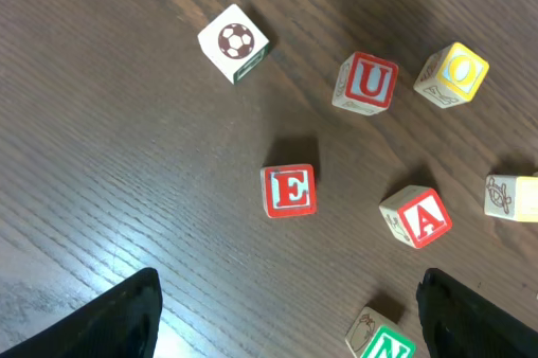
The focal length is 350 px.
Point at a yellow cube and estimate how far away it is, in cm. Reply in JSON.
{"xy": [452, 73], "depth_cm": 22.2}
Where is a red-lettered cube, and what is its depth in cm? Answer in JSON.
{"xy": [288, 181], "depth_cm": 20.7}
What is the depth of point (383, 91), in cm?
21.6
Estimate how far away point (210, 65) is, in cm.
22.9
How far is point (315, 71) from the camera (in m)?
0.240
